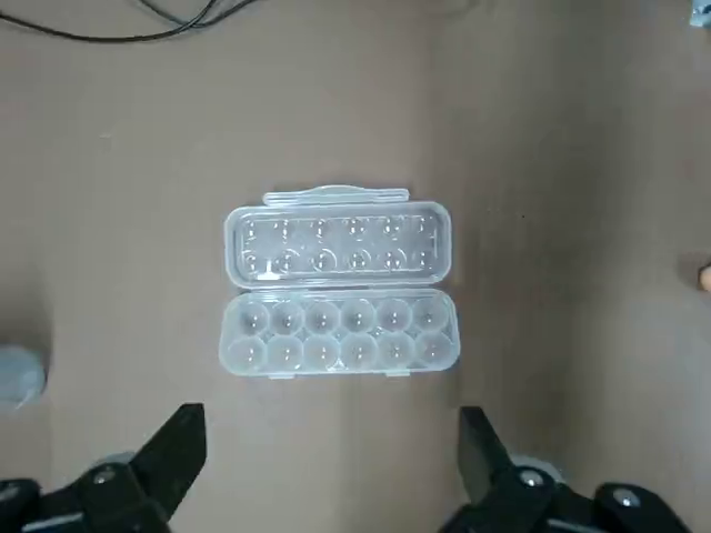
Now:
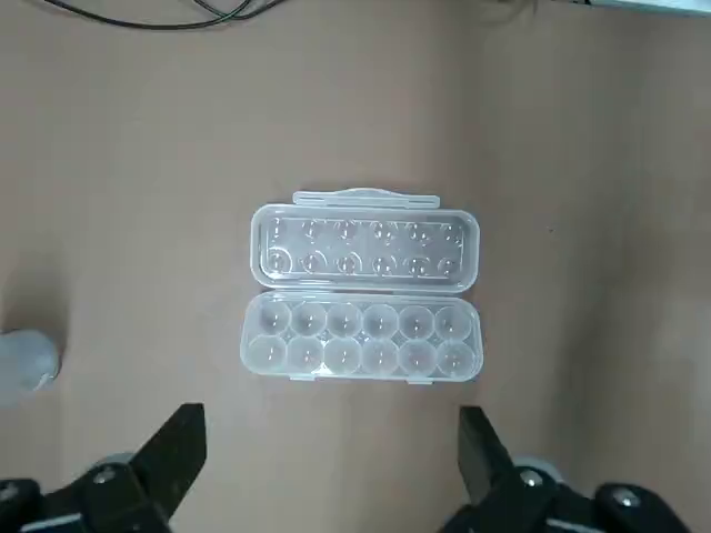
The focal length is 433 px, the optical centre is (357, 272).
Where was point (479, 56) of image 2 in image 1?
[440, 48]
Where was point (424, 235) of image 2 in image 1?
[397, 229]
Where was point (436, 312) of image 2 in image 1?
[412, 304]
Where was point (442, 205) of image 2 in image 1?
[412, 198]
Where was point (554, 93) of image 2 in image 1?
[517, 80]
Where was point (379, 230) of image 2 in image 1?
[352, 226]
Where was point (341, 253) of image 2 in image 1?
[316, 252]
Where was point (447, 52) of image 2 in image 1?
[407, 46]
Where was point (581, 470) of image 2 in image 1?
[568, 453]
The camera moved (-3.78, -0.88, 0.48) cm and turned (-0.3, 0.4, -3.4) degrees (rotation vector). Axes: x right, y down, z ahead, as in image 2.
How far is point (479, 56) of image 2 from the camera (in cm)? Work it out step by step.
In image 1: (440, 48)
Lens distortion: small
With the camera's turn undone = (440, 48) rotated by (0.3, -0.4, 3.4) degrees = (450, 51)
Parallax in x = 450 - 479 = -29 px
Pixels from centre = 450 - 357 = 93 px
Depth = (focal length * move right - pixels from centre * move ahead) / parallax = (433 * (-3.78) - 93 * 0.48) / (-29) = (-1636.74 - 44.64) / (-29) = -1681.38 / (-29) = 58.0 cm
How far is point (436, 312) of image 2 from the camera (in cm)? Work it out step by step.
In image 1: (412, 304)
Lens distortion: small
With the camera's turn undone = (412, 304) rotated by (0.3, -0.4, 3.4) degrees = (407, 305)
Parallax in x = 407 - 436 = -29 px
Pixels from centre = 407 - 357 = 50 px
Depth = (focal length * move right - pixels from centre * move ahead) / parallax = (433 * (-3.78) - 50 * 0.48) / (-29) = (-1636.74 - 24) / (-29) = -1660.74 / (-29) = 57.3 cm
